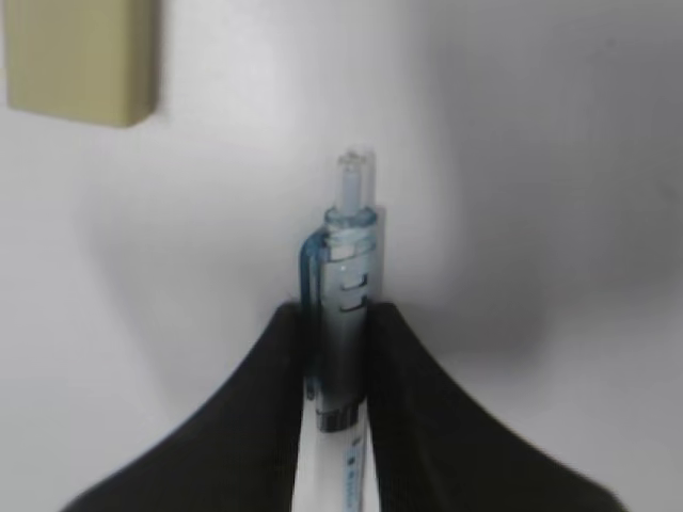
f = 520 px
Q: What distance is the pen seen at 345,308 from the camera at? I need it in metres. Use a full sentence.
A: The distance from the camera to the pen seen at 345,308 is 0.108 metres.
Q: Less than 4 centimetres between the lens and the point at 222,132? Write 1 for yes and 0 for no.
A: 0
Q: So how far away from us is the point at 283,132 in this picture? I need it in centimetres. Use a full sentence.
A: Seen from the camera, the point at 283,132 lies at a depth of 9.6 centimetres.
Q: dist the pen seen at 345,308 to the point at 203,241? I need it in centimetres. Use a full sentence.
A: Taking depth into account, the pen seen at 345,308 and the point at 203,241 are 3.2 centimetres apart.
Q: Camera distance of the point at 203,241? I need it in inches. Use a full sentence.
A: Seen from the camera, the point at 203,241 lies at a depth of 4.2 inches.
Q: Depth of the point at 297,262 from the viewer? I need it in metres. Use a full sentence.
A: The range from the camera to the point at 297,262 is 0.108 metres.
